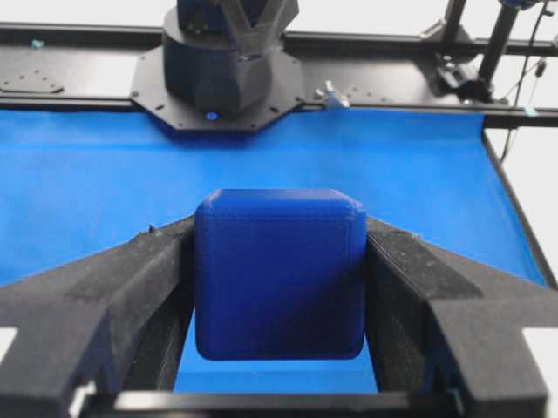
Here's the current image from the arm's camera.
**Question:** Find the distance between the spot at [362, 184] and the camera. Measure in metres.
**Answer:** ~0.58 metres.

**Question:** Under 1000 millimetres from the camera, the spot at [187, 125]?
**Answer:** Yes.

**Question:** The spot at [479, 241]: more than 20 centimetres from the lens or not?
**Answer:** Yes.

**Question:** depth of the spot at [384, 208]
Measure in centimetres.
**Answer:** ~56 centimetres.

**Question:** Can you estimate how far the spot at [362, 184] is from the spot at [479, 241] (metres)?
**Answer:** ~0.13 metres.

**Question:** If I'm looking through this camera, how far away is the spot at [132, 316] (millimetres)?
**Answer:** ~108 millimetres.

